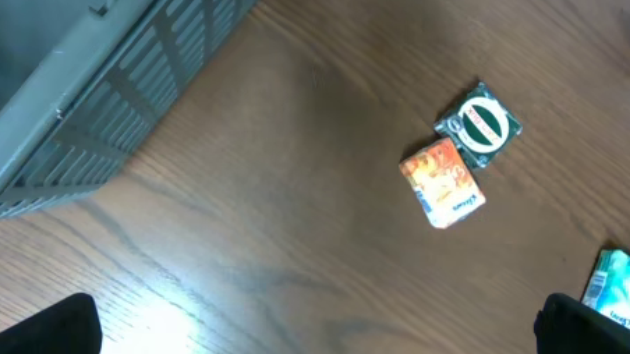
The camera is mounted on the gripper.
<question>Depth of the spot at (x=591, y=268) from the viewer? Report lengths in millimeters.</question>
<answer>480 mm.</answer>
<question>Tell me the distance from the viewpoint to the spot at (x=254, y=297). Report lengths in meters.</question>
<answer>0.425 m.</answer>
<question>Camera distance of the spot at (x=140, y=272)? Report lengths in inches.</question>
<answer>16.2 in.</answer>
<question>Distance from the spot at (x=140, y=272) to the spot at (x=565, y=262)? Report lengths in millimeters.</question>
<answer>426 mm.</answer>
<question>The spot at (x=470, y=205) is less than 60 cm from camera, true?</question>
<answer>Yes.</answer>
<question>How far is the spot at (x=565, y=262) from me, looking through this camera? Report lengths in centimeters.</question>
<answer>47.6 cm.</answer>
